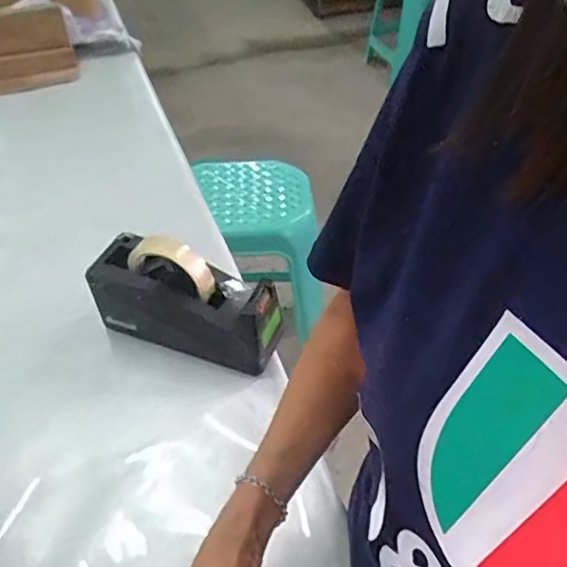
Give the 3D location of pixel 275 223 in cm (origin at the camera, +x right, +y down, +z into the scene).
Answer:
(-1.6, -12.1, 114.9)

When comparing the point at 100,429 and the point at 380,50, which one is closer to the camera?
the point at 100,429

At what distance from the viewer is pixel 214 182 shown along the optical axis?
46.50 inches

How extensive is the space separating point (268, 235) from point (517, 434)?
93.1 cm

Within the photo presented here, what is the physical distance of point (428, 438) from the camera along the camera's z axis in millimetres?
268

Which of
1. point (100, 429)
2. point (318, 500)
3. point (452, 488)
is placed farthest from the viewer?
point (100, 429)

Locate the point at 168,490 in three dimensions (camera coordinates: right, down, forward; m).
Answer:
(-0.105, 0.191, 0.529)

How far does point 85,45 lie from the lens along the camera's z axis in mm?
1031

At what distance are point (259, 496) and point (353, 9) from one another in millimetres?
2446

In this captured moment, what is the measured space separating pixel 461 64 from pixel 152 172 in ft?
3.459

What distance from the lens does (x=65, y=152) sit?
988 millimetres

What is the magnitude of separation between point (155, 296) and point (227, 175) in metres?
0.655

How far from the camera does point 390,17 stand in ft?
7.311

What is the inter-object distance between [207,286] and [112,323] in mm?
134

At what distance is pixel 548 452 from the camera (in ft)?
0.740

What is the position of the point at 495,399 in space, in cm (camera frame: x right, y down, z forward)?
(9.0, 4.9, 24.0)

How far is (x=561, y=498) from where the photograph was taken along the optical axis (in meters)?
0.222

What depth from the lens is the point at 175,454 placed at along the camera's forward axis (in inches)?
21.78

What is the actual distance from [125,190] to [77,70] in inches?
10.16

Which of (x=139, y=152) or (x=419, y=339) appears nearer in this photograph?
(x=419, y=339)

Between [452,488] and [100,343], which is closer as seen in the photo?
[452,488]

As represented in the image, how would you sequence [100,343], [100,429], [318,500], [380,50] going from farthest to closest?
[380,50] > [100,343] > [100,429] > [318,500]

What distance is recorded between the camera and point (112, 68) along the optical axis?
1.041 meters
